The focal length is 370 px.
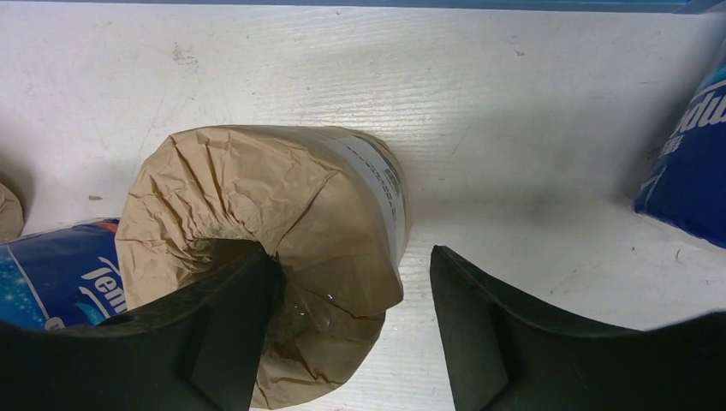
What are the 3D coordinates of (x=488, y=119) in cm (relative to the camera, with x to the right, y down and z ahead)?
(7.1, -4.8, 20.7)

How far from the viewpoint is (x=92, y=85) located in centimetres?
26.0

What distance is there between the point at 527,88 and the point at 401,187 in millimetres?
86

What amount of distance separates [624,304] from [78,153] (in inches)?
14.85

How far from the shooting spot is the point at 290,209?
0.117 metres

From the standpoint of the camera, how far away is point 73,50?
0.259 m

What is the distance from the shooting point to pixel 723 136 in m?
0.131

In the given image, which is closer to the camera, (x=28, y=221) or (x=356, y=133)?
(x=356, y=133)

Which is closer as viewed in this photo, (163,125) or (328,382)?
(328,382)

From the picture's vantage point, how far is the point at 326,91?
0.224m

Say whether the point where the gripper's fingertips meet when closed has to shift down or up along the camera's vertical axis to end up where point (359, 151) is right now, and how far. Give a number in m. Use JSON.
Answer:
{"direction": "up", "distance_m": 0.041}

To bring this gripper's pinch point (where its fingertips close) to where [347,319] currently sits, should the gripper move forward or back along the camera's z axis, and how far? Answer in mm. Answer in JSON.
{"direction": "back", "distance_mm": 28}

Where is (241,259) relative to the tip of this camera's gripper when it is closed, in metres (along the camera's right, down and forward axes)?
(-0.036, 0.000, -0.028)

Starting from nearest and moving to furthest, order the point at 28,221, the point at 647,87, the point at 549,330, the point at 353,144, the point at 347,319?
the point at 549,330 → the point at 347,319 → the point at 353,144 → the point at 647,87 → the point at 28,221

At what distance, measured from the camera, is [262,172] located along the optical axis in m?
0.118

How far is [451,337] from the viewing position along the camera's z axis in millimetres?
116

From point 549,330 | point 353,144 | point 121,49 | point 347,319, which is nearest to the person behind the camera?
point 549,330

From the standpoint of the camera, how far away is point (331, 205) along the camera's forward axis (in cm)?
11.7

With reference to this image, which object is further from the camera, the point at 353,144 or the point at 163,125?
the point at 163,125

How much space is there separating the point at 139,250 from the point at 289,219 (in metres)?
0.060

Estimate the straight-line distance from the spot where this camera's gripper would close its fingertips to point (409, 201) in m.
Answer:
0.084

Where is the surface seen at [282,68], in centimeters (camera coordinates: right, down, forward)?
(-4.8, -8.4, 22.8)

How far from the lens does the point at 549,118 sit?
0.655 feet

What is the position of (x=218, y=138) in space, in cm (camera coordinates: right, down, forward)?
(-4.6, -2.2, 12.1)

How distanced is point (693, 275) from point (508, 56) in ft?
0.505

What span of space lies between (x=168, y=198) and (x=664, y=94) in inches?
9.21

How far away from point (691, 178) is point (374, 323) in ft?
0.426
